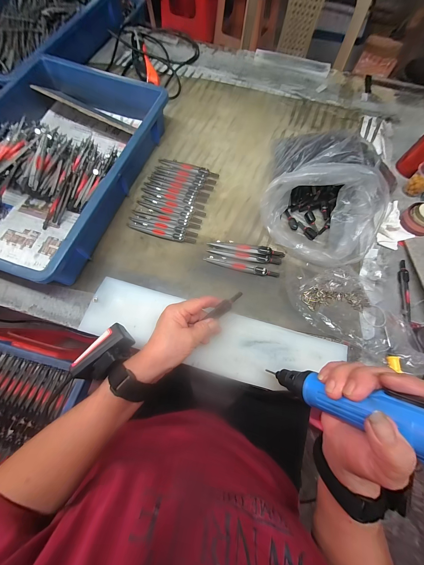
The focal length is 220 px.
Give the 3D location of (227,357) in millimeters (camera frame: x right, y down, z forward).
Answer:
(23, 111, 325)

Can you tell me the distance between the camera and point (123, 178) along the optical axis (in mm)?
394

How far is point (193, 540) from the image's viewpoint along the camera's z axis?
176 millimetres

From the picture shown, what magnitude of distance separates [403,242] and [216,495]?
0.499 m

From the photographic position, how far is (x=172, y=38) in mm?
596

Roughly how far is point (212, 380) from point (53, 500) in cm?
27.6

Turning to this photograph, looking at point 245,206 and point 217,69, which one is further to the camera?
point 217,69

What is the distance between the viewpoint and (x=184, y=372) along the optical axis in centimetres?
42.7

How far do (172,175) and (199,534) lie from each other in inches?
20.08

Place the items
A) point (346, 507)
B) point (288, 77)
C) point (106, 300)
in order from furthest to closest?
point (288, 77) → point (106, 300) → point (346, 507)

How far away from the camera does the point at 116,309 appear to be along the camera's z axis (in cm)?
34.5

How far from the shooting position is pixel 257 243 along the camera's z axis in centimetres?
40.6

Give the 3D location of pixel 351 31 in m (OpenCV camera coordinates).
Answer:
(0.468, -0.843, 0.733)

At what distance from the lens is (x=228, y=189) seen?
0.447m

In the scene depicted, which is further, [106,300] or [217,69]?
[217,69]

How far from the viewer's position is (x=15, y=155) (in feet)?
1.223

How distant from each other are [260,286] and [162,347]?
0.642ft

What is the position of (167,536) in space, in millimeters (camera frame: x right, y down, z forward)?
(-35, 200, 172)

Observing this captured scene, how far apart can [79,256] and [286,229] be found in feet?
1.189

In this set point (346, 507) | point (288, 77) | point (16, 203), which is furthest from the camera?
point (288, 77)

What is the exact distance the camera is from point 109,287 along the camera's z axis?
1.176ft

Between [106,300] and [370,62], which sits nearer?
[106,300]

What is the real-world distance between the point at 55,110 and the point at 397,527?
5.328 feet
